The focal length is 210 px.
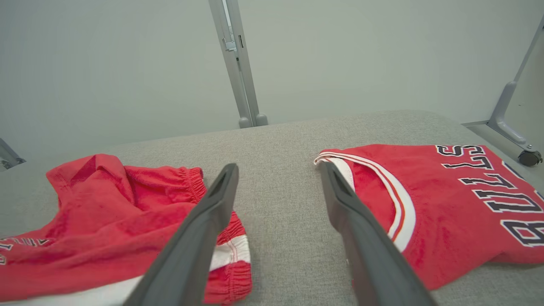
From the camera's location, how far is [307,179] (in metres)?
0.279

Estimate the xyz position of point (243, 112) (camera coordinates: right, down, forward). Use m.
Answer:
(-0.085, -0.127, 0.642)

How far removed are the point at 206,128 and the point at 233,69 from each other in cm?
21.6

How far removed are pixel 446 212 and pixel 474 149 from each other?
5.49 inches

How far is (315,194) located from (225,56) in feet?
1.516

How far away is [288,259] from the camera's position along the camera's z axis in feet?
0.657

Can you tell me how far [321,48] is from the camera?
0.547m

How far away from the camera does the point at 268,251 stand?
0.207 metres

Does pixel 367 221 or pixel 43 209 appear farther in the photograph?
pixel 43 209

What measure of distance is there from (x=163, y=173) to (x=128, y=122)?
1.691 feet

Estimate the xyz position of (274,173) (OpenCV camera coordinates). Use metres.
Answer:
(0.005, 0.028, 0.295)

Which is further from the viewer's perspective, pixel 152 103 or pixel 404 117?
pixel 152 103

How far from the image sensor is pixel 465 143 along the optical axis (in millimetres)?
316

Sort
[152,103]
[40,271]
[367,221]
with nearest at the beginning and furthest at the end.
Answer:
[367,221], [40,271], [152,103]

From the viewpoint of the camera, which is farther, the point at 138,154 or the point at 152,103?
the point at 152,103

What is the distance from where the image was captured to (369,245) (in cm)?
6.6

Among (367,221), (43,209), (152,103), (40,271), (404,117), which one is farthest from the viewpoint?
(152,103)

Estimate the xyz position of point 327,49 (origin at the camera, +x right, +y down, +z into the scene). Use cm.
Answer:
(14.8, -27.7, 54.8)

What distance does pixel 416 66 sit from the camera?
22.69 inches

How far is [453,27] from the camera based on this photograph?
51.9cm

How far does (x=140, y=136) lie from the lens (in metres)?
0.698

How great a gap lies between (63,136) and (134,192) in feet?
2.246

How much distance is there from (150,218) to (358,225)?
0.210 meters
